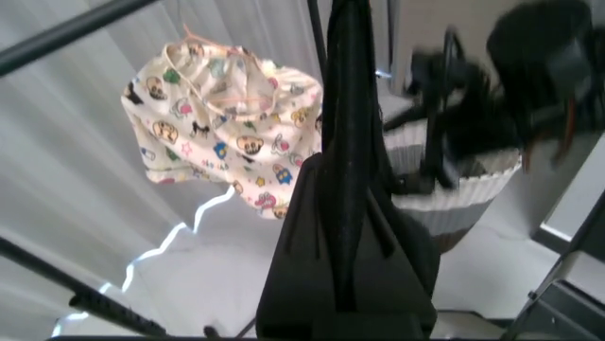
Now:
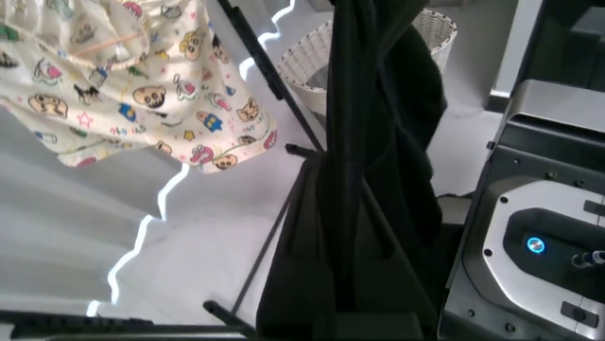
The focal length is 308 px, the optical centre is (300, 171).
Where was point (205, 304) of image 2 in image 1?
[206, 328]
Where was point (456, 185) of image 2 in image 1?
[484, 304]
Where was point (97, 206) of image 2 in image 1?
[149, 202]
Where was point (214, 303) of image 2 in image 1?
[214, 331]
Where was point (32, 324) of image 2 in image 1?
[89, 299]
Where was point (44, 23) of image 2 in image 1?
[199, 75]
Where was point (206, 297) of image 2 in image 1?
[208, 322]
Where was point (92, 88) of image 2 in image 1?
[206, 127]
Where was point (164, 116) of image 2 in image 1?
[250, 161]
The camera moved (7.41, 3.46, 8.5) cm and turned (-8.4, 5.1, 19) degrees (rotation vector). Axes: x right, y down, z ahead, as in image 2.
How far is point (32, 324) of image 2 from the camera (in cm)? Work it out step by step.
Match in image 1: (89, 299)
Lens distortion: small
With the camera's turn undone = (89, 299) rotated by (8.4, -5.1, -19) degrees = (109, 320)
Shift in x = 109 - 32 = 77 px
Pixels from centre = 109 - 300 = -191 px
Depth = (focal length × move right - pixels from centre × move ahead) / shift = (308 × 7.41 - (-191) × 8.5) / 77 = (2282.28 - (-1623.5)) / 77 = 3905.78 / 77 = 50.7 cm
